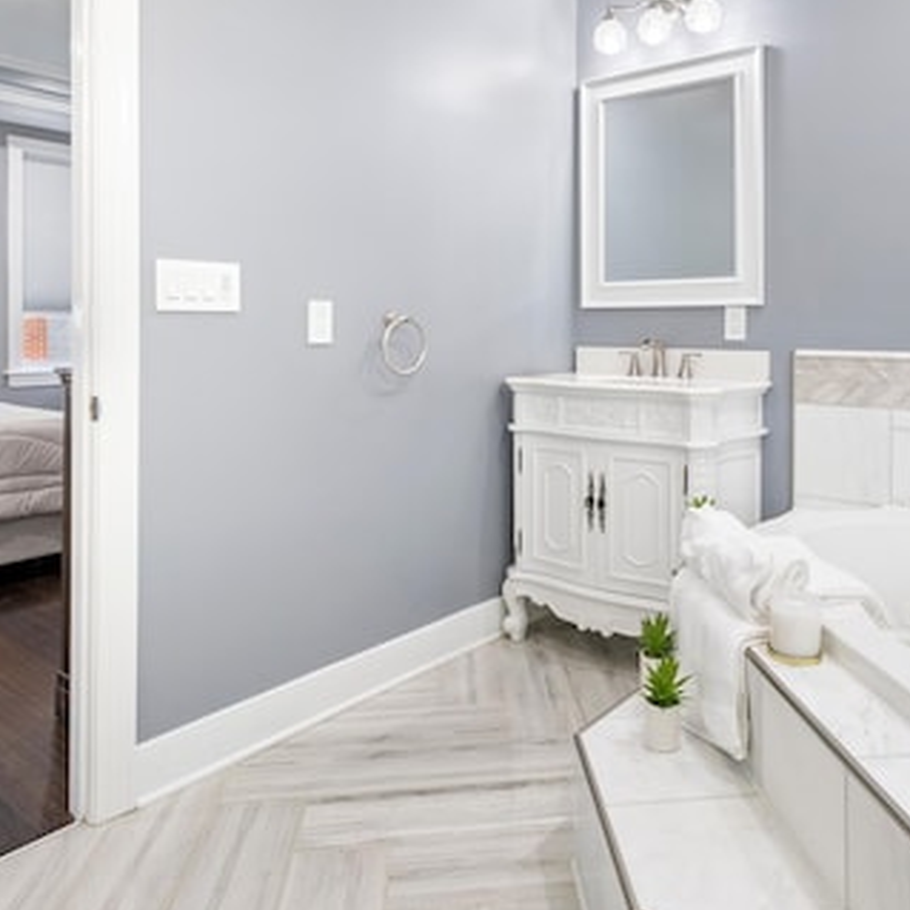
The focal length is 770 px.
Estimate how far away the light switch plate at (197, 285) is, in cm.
183.5
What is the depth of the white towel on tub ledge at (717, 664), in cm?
153.1
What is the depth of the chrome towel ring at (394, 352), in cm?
238.1
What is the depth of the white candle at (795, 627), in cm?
142.7
